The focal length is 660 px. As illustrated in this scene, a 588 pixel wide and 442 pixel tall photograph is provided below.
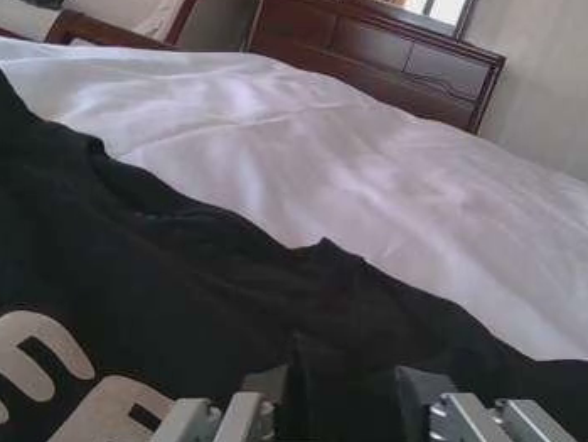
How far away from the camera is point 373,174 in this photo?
0.64 metres

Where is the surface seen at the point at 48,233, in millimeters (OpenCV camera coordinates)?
(-103, 5, 279)

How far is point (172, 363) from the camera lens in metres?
0.24

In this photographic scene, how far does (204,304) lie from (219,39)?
312.4cm

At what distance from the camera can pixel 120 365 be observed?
8.83 inches

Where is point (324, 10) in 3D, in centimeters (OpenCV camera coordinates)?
(14.2, -95.6, 303.0)

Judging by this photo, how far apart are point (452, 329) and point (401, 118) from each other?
0.95m

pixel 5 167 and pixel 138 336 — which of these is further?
pixel 5 167

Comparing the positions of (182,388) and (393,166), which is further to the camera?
(393,166)

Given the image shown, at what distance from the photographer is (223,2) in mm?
3067

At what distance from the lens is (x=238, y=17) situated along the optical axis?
3246 millimetres

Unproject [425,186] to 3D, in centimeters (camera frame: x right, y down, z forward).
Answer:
(13.2, -3.4, 65.7)

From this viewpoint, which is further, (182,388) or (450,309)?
(450,309)

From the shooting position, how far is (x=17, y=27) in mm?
3147

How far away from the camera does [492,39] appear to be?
328.3 cm

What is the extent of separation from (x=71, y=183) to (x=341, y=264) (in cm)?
15.1

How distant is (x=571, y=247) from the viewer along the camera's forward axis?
0.61m

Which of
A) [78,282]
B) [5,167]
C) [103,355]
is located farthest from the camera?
[5,167]

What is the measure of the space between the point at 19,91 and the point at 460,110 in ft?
8.64

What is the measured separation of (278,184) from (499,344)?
22.1cm

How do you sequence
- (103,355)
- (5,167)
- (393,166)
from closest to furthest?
1. (103,355)
2. (5,167)
3. (393,166)

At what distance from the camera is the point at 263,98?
0.82 m

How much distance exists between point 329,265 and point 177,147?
167mm
